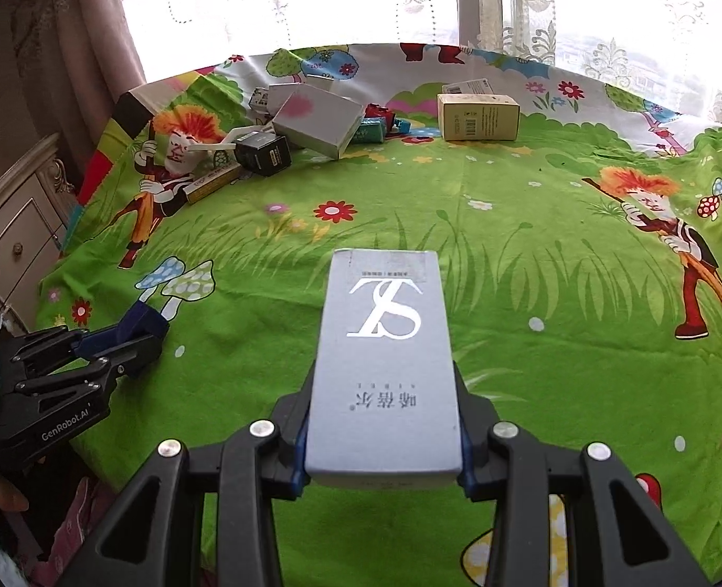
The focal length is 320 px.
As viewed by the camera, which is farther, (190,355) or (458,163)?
(458,163)

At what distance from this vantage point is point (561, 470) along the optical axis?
62mm

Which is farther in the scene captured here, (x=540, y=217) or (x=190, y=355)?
(x=540, y=217)

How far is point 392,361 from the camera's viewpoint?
9.4 centimetres

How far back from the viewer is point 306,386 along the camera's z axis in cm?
9.8

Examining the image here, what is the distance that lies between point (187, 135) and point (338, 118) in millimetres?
223

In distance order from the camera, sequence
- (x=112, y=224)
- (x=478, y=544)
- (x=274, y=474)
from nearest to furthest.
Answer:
(x=274, y=474), (x=478, y=544), (x=112, y=224)

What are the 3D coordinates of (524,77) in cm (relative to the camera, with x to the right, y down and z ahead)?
(25.2, -33.9, 37.6)

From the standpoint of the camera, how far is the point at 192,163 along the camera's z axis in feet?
1.239

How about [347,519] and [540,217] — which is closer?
[347,519]

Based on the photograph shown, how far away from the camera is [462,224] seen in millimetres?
240

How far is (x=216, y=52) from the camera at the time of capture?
0.489 m

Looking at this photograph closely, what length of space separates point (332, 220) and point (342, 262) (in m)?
0.157

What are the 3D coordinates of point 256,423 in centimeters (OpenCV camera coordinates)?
(-3.0, 3.7, 8.2)

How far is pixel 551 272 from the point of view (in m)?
0.195

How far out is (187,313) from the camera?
216mm

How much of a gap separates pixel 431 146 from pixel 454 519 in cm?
36.4

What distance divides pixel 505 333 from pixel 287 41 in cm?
63.8

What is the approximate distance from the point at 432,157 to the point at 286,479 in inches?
13.37

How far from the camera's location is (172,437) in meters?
0.156

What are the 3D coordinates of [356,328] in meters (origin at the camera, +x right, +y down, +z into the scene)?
(-0.001, 0.011, 0.102)

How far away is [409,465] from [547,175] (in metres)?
0.321

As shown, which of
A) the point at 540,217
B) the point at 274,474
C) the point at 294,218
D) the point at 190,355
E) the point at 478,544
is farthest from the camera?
the point at 294,218
